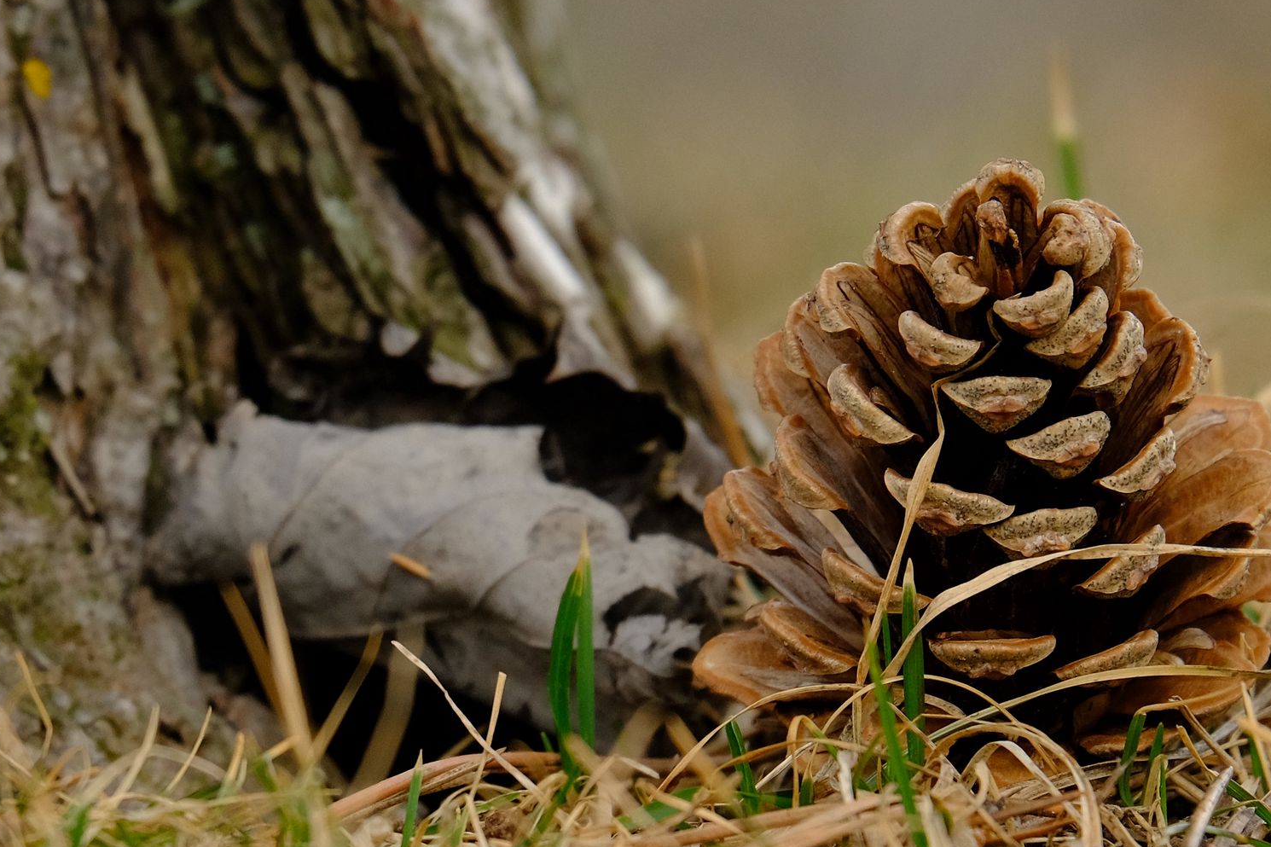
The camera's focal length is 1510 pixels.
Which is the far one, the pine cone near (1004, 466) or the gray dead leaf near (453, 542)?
The gray dead leaf.
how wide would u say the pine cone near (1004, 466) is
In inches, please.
~2.3 inches.
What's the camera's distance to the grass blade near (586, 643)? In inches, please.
~6.2 inches.
